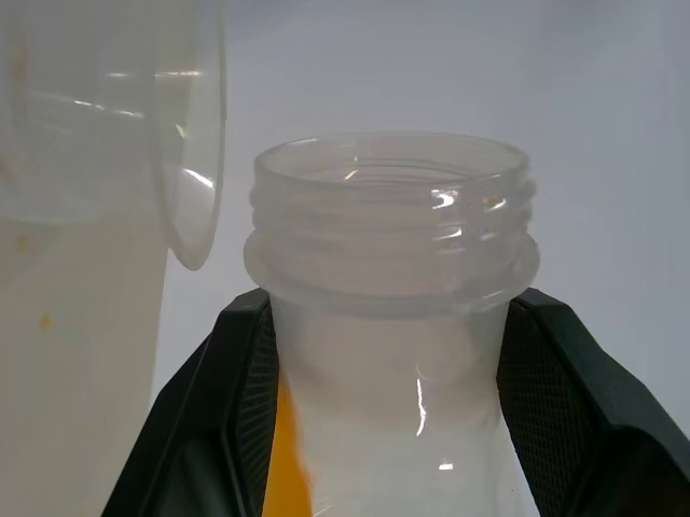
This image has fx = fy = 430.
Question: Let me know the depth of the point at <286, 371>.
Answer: That's 3.3 in.

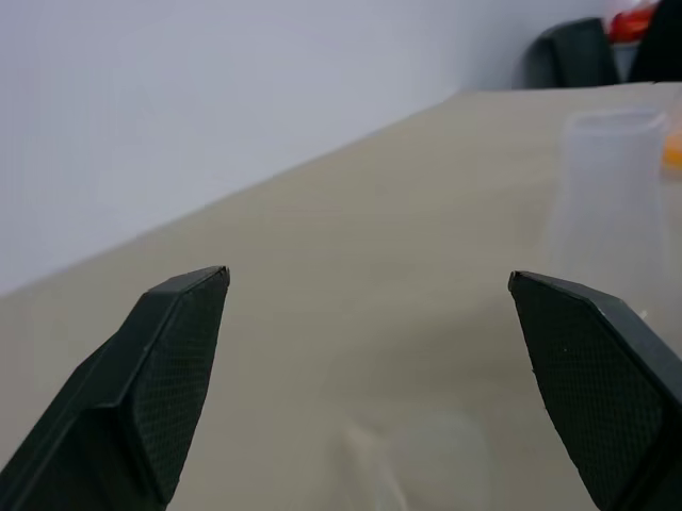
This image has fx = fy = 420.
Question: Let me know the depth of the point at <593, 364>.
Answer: That's 2.7 in.

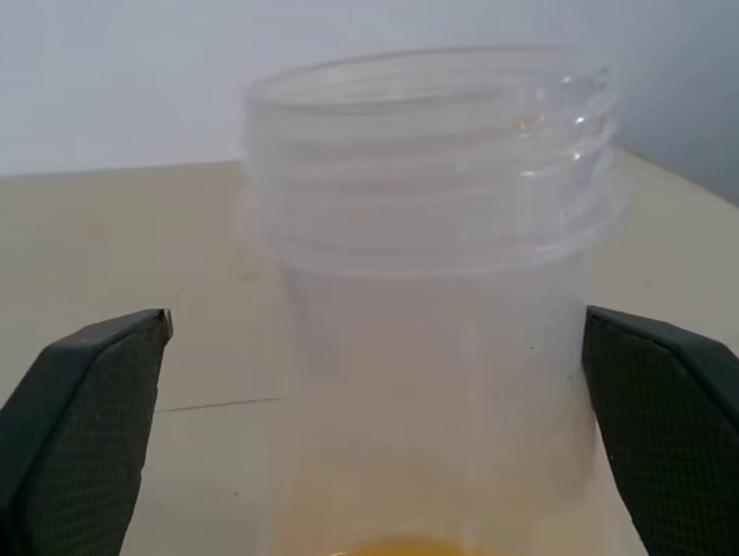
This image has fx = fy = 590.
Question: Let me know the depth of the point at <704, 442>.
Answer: That's 2.7 in.

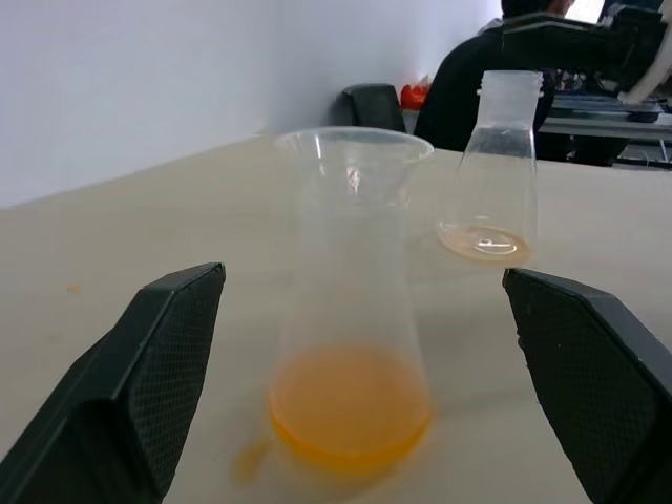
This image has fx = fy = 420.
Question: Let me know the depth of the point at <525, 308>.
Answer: That's 3.6 in.

